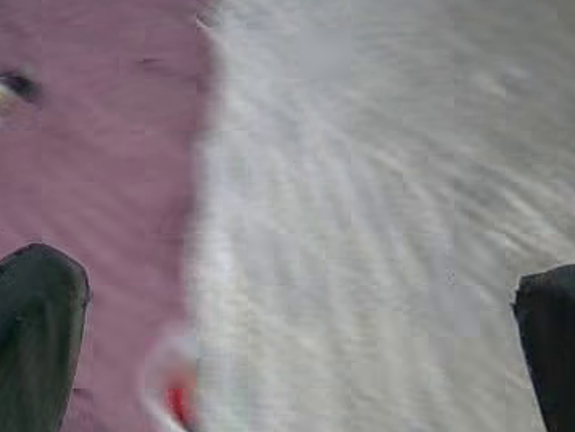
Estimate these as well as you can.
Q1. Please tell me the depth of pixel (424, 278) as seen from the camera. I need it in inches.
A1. 25.6

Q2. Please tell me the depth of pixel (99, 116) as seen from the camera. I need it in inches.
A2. 28.1

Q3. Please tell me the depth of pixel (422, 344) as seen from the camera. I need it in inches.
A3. 23.0

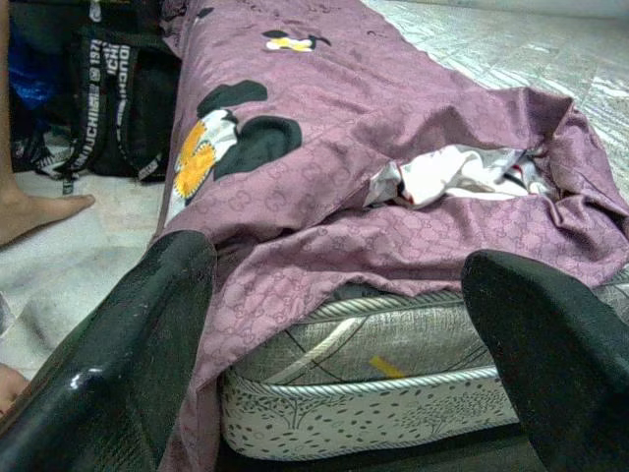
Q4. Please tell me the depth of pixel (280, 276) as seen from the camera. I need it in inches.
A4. 11.3

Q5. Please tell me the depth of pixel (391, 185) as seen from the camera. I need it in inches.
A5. 13.4

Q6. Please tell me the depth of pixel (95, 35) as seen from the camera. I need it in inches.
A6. 37.2

